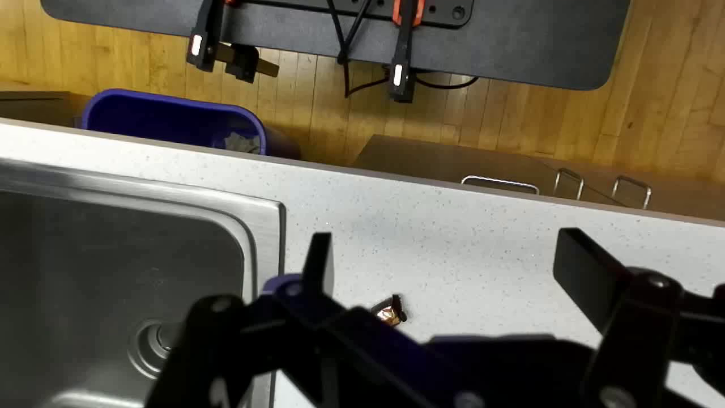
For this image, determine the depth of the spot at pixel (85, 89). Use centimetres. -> Estimated at 137.0 centimetres.
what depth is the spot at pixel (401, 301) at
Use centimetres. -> Estimated at 48.5 centimetres.
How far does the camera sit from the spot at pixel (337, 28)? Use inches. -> Approximately 17.6 inches.
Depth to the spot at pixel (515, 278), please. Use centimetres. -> That's 46.6 centimetres.
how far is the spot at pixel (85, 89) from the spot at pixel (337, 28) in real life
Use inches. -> Straight line: 51.2 inches.
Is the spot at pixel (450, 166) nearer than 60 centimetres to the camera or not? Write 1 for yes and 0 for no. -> 0
